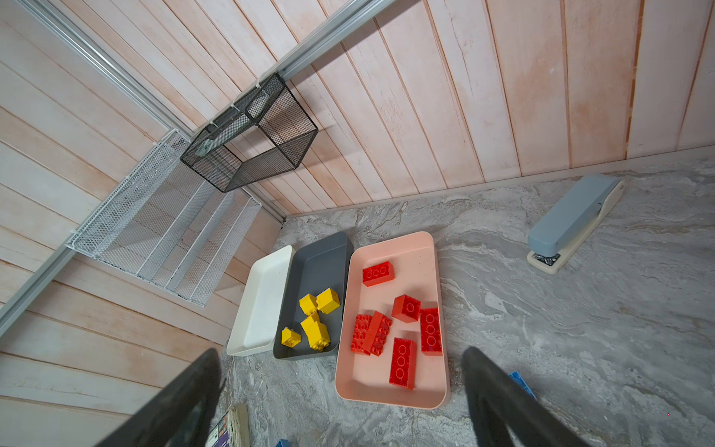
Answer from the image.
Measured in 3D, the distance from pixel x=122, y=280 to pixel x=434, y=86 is 84.1 cm.
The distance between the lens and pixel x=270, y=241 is 97.5 cm.
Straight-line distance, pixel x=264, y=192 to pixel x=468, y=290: 73.0 cm.
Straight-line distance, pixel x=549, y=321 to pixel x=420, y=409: 20.4 cm.
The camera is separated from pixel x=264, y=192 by 91.6 cm.
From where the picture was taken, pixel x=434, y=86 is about 43.0 cm away.
